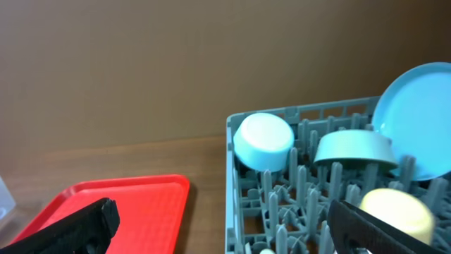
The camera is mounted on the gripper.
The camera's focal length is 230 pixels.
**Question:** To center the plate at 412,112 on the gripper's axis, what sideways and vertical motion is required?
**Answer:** right: 324mm, down: 69mm

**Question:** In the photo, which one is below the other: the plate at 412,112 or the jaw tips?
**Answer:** the jaw tips

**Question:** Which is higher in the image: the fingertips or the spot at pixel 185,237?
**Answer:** the fingertips

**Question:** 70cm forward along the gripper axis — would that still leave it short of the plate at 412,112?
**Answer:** no

